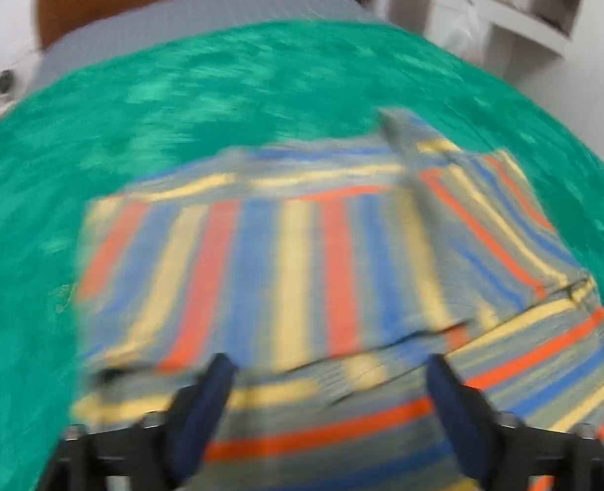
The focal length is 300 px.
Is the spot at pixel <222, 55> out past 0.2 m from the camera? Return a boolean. True
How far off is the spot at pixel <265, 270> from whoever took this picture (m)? 0.182 m
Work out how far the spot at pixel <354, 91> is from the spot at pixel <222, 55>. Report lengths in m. 0.297 m
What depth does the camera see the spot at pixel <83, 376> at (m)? 0.133 m
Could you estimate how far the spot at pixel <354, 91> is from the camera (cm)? 35.5 cm
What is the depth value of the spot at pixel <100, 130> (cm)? 32.2 cm
